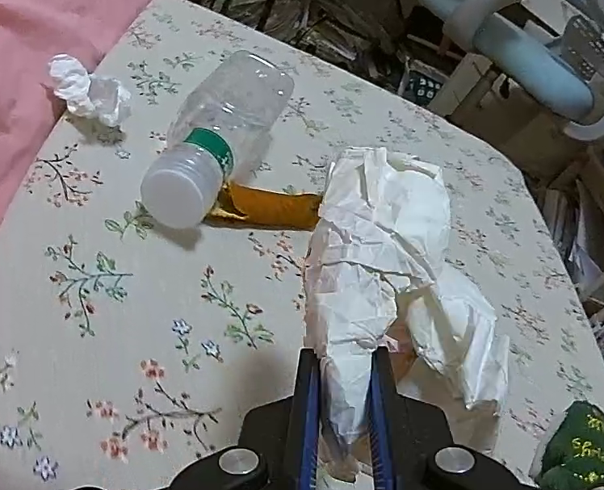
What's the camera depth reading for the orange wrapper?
It's about 12.2 inches away.
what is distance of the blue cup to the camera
I can't spot any blue cup.
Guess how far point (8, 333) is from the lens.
7.2 inches or so.
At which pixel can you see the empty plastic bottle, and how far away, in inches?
(220, 135), 10.9 inches
